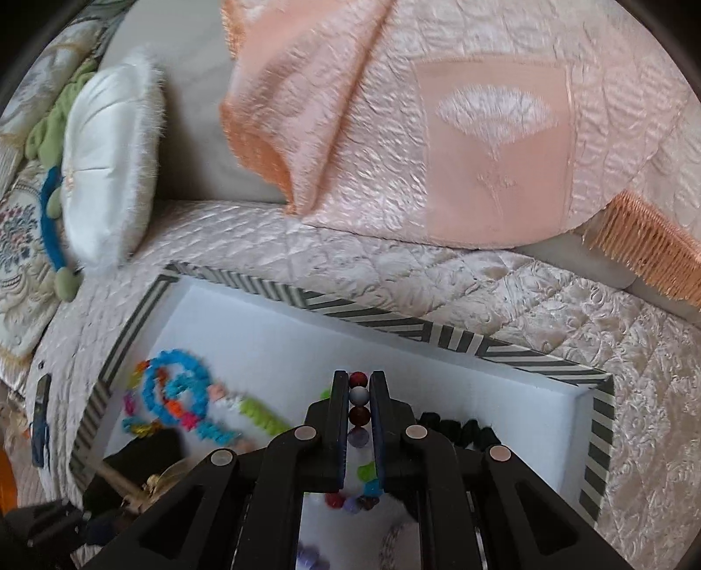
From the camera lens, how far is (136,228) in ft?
0.853

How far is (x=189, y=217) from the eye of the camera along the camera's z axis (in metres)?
0.338

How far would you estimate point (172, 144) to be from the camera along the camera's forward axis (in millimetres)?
283

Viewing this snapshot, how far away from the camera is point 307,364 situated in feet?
0.528

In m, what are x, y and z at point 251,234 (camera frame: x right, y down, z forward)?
(-0.109, -0.082, 0.268)

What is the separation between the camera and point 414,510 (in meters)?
0.105

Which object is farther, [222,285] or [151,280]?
[151,280]

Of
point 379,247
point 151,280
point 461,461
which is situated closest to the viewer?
point 461,461

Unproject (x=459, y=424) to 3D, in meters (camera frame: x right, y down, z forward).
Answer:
(0.055, 0.058, 0.124)

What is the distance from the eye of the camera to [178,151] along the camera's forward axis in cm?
29.6

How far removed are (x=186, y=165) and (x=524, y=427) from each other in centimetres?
50.3

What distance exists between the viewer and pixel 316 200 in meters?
0.236

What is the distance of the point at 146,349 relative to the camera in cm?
18.8

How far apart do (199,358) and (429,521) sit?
187 millimetres

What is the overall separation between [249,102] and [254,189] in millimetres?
162

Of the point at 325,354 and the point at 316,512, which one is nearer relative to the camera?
the point at 316,512
